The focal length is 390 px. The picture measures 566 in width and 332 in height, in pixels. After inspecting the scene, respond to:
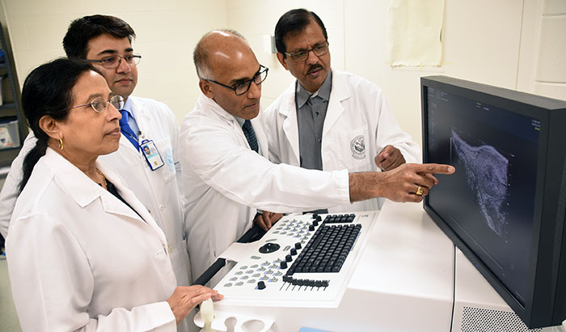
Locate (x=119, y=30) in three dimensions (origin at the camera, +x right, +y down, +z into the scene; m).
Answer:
(-0.64, -0.53, 1.55)

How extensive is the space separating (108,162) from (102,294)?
68 cm

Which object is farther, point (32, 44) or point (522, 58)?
point (32, 44)

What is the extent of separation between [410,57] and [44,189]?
1805 millimetres

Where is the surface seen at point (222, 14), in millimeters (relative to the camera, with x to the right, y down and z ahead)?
(-580, -1451, 3799)

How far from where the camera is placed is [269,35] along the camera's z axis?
316 cm

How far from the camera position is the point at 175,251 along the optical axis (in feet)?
5.30

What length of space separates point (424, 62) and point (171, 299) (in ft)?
5.45

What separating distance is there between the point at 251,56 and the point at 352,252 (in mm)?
737

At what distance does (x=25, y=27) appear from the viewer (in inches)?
122

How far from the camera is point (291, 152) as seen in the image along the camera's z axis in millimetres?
1840

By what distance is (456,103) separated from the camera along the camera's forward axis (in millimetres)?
925

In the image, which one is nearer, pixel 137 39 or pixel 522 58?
pixel 522 58

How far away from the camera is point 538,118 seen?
60cm

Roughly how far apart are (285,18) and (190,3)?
88.9 inches

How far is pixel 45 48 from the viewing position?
3174 mm

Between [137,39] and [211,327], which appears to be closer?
[211,327]

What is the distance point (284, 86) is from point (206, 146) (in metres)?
1.92

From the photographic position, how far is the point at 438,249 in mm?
1002

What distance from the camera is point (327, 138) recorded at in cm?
178

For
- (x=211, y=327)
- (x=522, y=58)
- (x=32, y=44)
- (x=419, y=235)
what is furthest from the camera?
(x=32, y=44)

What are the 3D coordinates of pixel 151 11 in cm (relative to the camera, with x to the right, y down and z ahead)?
(-115, -135, 345)

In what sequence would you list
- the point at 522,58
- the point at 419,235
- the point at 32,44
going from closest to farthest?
the point at 419,235
the point at 522,58
the point at 32,44
